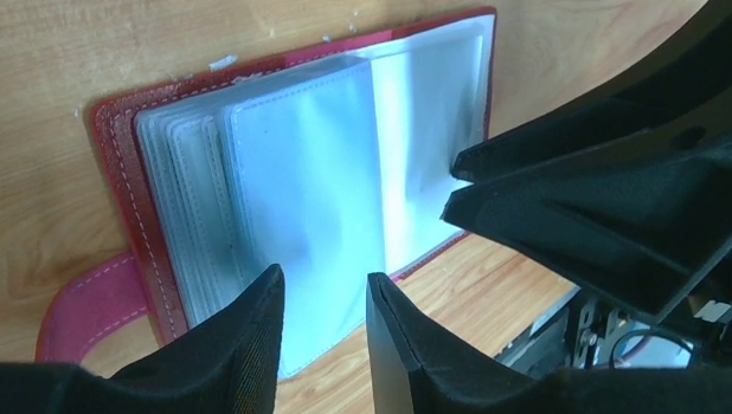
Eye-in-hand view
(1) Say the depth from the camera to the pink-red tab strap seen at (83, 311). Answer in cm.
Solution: approx. 13.0 cm
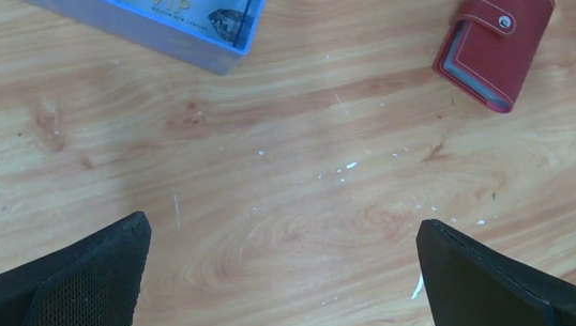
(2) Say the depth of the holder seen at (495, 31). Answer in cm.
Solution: approx. 35.9 cm
